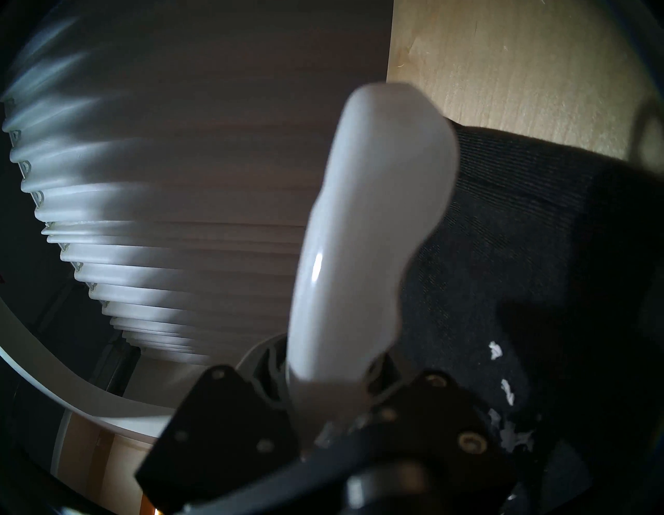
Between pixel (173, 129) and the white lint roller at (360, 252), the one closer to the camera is the white lint roller at (360, 252).
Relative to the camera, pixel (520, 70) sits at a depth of 9 centimeters.
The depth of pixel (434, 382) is 8 centimeters.
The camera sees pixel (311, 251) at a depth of 7 centimeters.
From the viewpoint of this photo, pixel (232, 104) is 94 centimeters away.
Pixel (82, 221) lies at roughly 133 centimeters from the camera.
